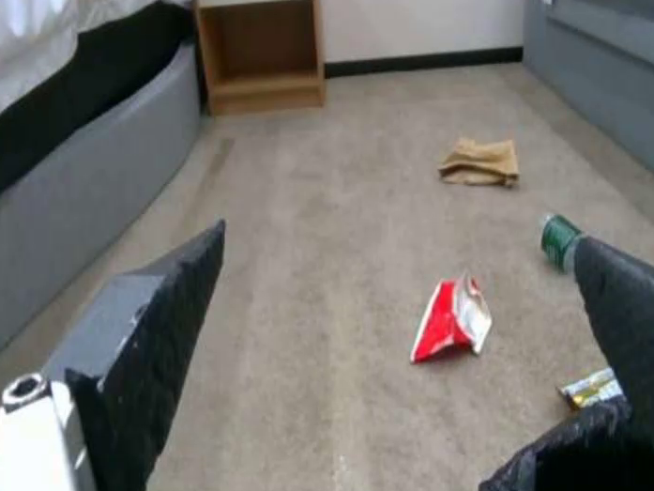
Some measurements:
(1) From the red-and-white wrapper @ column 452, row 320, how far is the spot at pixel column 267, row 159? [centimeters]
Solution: Roughly 77.3 centimetres.
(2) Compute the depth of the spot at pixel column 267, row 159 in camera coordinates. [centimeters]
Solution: Roughly 130.8 centimetres.
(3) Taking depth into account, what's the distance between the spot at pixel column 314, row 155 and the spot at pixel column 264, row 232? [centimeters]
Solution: Roughly 35.4 centimetres.
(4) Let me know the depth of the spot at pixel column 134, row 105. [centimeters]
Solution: Roughly 109.8 centimetres.
